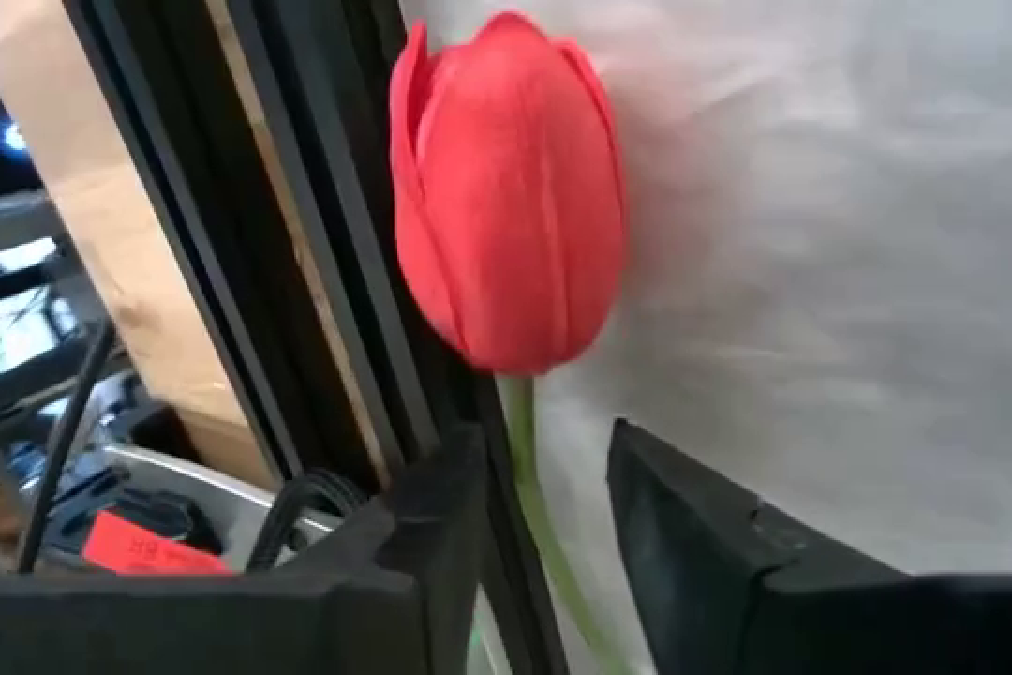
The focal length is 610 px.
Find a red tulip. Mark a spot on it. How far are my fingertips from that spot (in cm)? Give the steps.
Where the fingertips would meet: at (549, 449), depth ~ 11.0 cm
Red tulip: at (506, 160), depth ~ 7.5 cm
Ahead = object depth - fingertip depth = 7.5 - 11.0 = -3.5 cm
Right of the fingertips ~ -0.8 cm
Down from the fingertips ~ -4.2 cm
Total distance = sqrt(ahead**2 + right**2 + down**2) = sqrt((-3.5)**2 + (-0.8)**2 + (-4.2)**2) = 5.5 cm
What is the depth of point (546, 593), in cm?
15.0
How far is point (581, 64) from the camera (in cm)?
8.4
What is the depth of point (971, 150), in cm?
7.1
